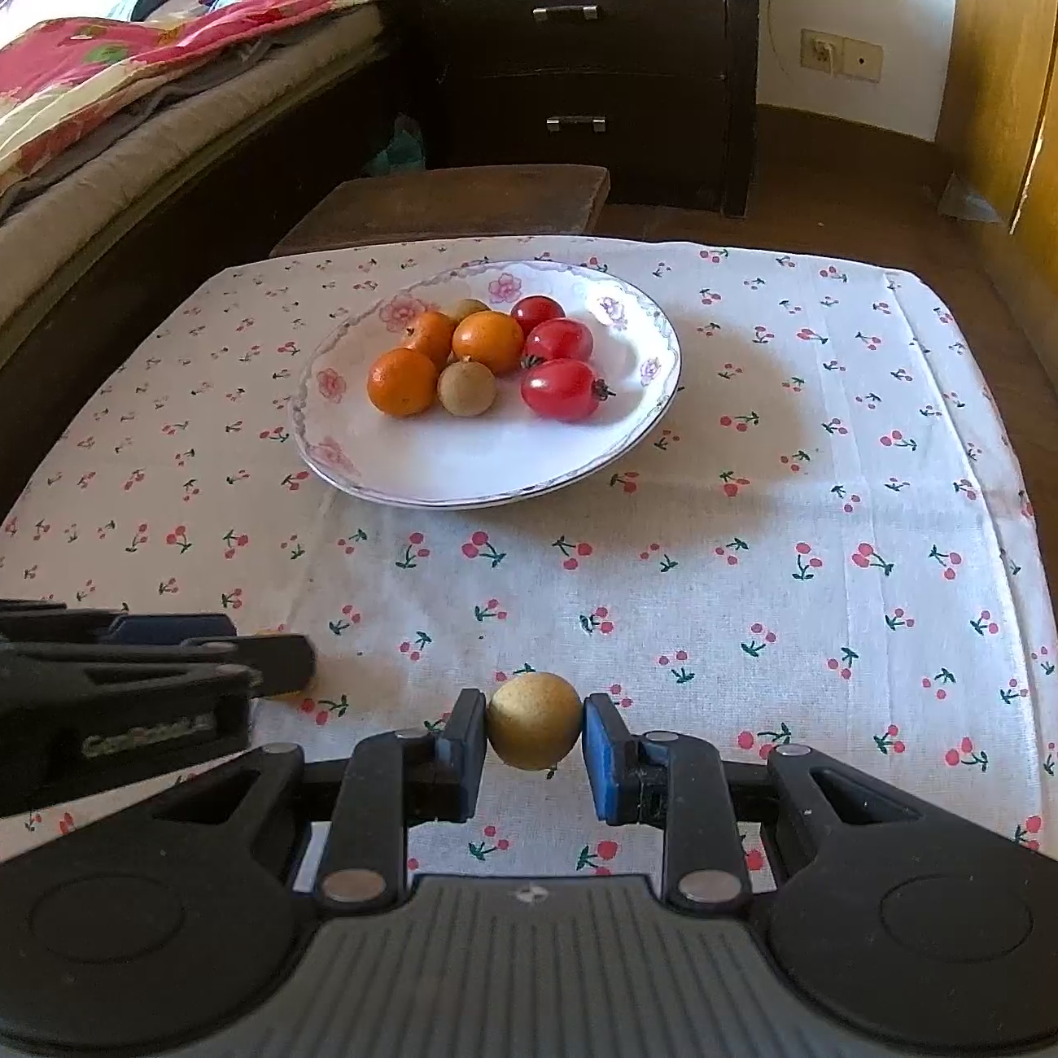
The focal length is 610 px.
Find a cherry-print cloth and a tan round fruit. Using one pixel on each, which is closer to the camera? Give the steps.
Cherry-print cloth: at (810, 505), depth ≈ 24.0 cm
Tan round fruit: at (534, 721), depth ≈ 13.6 cm
Depths: 13.6 < 24.0
Answer: tan round fruit
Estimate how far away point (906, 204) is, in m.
0.878
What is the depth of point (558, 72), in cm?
68.5
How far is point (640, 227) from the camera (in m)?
0.837
